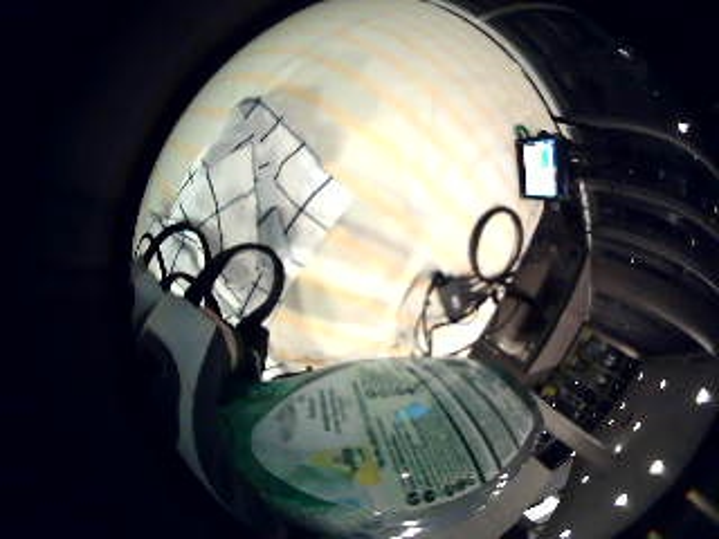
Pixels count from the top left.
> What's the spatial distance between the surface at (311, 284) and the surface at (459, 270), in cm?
22.4 centimeters
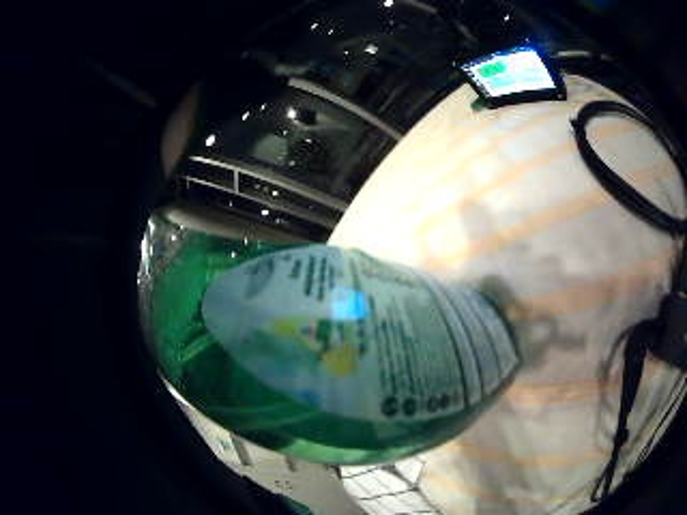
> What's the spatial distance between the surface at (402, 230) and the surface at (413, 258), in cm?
6.1 centimeters
